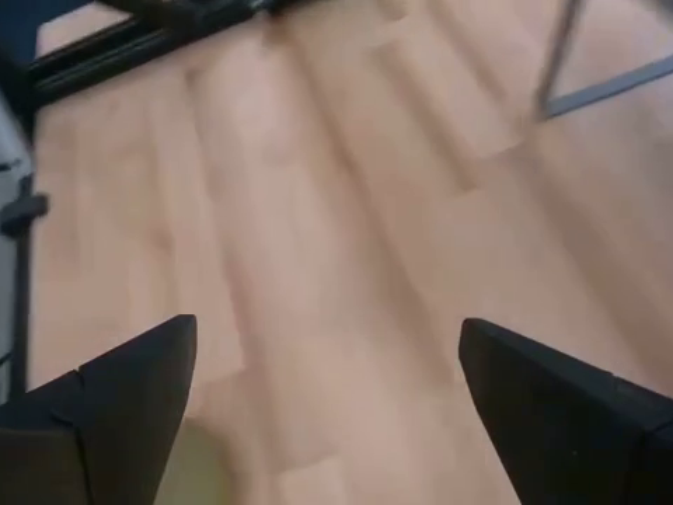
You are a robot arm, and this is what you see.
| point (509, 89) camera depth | 427 millimeters |
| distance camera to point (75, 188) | 467 millimeters |
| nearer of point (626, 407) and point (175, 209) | Point (626, 407) |
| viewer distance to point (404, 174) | 403 millimeters |
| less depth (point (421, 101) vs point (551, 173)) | Point (551, 173) |
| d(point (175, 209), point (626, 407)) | 415 millimeters |
